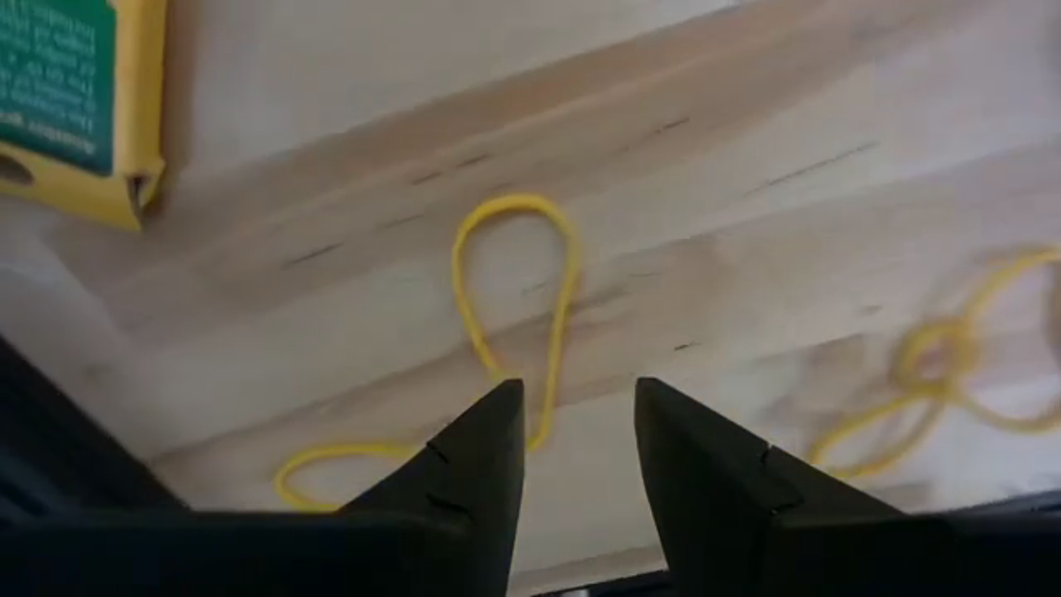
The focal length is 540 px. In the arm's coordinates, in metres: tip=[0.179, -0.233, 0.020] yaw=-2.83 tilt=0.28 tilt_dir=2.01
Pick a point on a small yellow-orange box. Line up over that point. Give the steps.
Small yellow-orange box: at (75, 100)
Spot straight below the gripper: (570, 299)
Gap right in the picture ≈ -0.092 m
Gap up in the picture ≈ 0.054 m
Picture right, in the arm's axes = (cos(yaw), sin(yaw)) = (cos(-2.83), sin(-2.83)) = (-0.952, -0.307)
Picture up, in the arm's axes = (-sin(yaw), cos(yaw)) = (0.307, -0.952)
Move = gap right * picture right + gap up * picture up = -0.092 * (-0.952, -0.307) + 0.054 * (0.307, -0.952) = (0.104, -0.023) m
New position = tip + move = (0.179, -0.233) + (0.104, -0.023) = (0.283, -0.256) m
Length of the move = sqrt(0.104^2 + (-0.023)^2) = 0.107 m
Lined up to begin with (within 0.02 m)? 0.107 >= 0.02, so no
